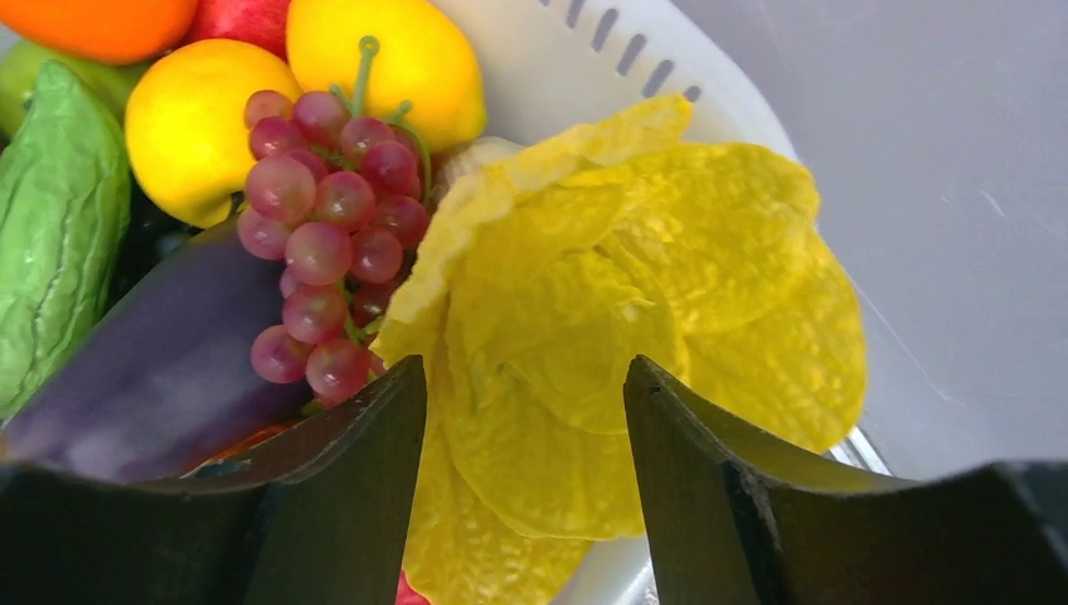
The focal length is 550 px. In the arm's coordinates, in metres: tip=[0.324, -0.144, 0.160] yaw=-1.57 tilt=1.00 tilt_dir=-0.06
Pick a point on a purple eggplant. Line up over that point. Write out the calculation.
Purple eggplant: at (158, 396)
Where the gripper would land: (520, 365)
Error right in the image ≈ -0.114 m
Error up in the image ≈ -0.010 m
Image right, in the arm's axes = (cos(yaw), sin(yaw)) = (cos(-1.57), sin(-1.57)) = (0.001, -1.000)
Image up, in the arm's axes = (-sin(yaw), cos(yaw)) = (1.000, 0.001)
Move = error right × image right + error up × image up = -0.114 × (0.001, -1.000) + (-0.010) × (1.000, 0.001) = (-0.010, 0.114) m
Target = tip + move = (0.324, -0.144) + (-0.010, 0.114) = (0.314, -0.030) m
Length of the move = √((-0.010)² + 0.114²) = 0.114 m
Lined up to begin with (within 0.02 m)? 0.114 ≥ 0.02, so no
